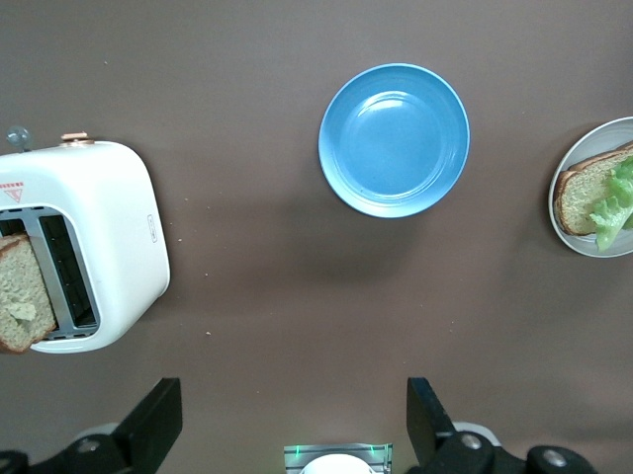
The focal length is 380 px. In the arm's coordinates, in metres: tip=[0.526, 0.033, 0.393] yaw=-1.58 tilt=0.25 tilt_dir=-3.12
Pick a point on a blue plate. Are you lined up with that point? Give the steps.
Blue plate: pixel (394, 137)
Where the gripper would land: (309, 191)
Error right in the picture ≈ 0.117 m
Error up in the picture ≈ 0.072 m
Picture right, in the arm's axes = (cos(yaw), sin(yaw)) = (cos(-1.58), sin(-1.58)) = (-0.009, -1.000)
Picture up, in the arm's axes = (-sin(yaw), cos(yaw)) = (1.000, -0.009)
Move = error right · picture right + error up · picture up = 0.117 · (-0.009, -1.000) + 0.072 · (1.000, -0.009) = (0.071, -0.118) m
New position = tip + move = (0.526, 0.033) + (0.071, -0.118) = (0.597, -0.085) m
Distance to move = √(0.071² + (-0.118)²) = 0.138 m
Lined up (within 0.02 m)? 0.138 ≥ 0.02, so no
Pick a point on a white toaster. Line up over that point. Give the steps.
White toaster: pixel (80, 195)
Where the gripper would land: (309, 191)
Error right in the picture ≈ -0.225 m
Error up in the picture ≈ 0.037 m
Picture right, in the arm's axes = (cos(yaw), sin(yaw)) = (cos(-1.58), sin(-1.58)) = (-0.009, -1.000)
Picture up, in the arm's axes = (-sin(yaw), cos(yaw)) = (1.000, -0.009)
Move = error right · picture right + error up · picture up = -0.225 · (-0.009, -1.000) + 0.037 · (1.000, -0.009) = (0.039, 0.225) m
New position = tip + move = (0.526, 0.033) + (0.039, 0.225) = (0.565, 0.258) m
Distance to move = √(0.039² + 0.225²) = 0.228 m
Lined up already (within 0.02 m)? 0.228 ≥ 0.02, so no
